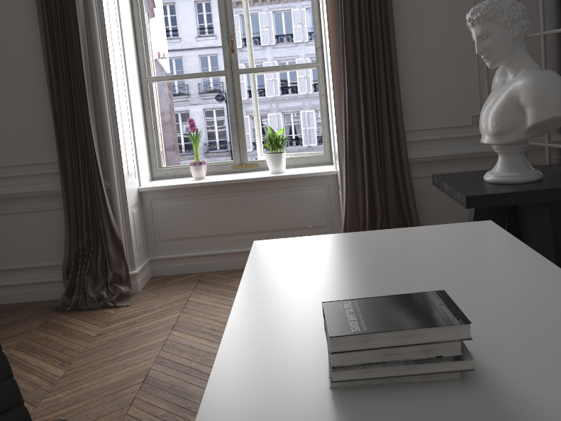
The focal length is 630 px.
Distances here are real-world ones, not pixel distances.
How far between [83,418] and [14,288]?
2.04 m

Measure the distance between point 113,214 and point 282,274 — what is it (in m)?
2.71

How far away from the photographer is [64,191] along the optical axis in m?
4.26

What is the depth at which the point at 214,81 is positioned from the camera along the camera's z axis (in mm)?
7674

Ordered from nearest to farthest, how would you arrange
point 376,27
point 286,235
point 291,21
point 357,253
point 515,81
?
point 357,253 → point 515,81 → point 376,27 → point 286,235 → point 291,21

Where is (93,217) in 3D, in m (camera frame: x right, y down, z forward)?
(-1.26, 0.04, 4.29)

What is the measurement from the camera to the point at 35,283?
14.7ft

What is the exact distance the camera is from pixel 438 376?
1.16m

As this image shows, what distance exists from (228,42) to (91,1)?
1105 mm

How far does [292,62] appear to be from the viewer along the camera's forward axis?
25.0 feet

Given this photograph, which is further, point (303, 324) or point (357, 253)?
point (357, 253)

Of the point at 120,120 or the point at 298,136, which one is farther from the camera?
the point at 298,136

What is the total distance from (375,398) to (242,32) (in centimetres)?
696

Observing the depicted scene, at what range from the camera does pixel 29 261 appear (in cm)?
449

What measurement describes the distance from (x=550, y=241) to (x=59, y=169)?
307 cm

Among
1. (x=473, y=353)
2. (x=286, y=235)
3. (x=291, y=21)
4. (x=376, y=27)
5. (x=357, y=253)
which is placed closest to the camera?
(x=473, y=353)

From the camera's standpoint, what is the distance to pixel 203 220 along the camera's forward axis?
475cm

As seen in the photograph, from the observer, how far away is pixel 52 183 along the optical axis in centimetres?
437

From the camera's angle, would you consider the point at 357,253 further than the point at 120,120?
No

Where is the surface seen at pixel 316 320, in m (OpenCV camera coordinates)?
(0.09, 0.26, 1.51)

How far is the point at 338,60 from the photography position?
404 cm

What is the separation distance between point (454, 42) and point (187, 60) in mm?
4251

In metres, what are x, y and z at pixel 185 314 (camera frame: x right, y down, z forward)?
(-0.58, 0.63, 3.93)
